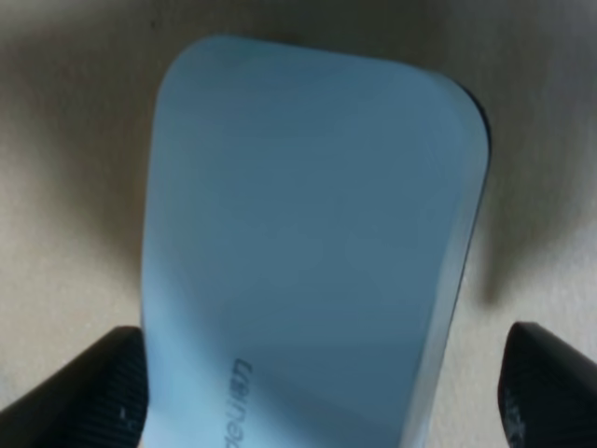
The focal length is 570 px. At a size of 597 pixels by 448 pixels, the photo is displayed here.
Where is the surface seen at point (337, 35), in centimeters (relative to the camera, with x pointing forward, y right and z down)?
(11.2, 0.8, -3.6)

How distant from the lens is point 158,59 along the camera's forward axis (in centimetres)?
12.1

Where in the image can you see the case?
(308, 233)

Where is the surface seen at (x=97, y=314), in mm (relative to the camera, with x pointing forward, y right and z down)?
(145, -50, 24)

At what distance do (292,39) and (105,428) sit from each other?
0.257ft

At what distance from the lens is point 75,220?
0.452 feet

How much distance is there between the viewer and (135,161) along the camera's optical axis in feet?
0.425

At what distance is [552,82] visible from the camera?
10.7 cm

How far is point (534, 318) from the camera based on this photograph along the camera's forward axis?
0.123m

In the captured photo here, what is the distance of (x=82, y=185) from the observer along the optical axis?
0.134 meters

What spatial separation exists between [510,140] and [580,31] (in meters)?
0.022

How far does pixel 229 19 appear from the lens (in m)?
0.115

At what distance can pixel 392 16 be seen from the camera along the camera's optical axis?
0.357ft

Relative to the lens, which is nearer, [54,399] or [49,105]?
[54,399]
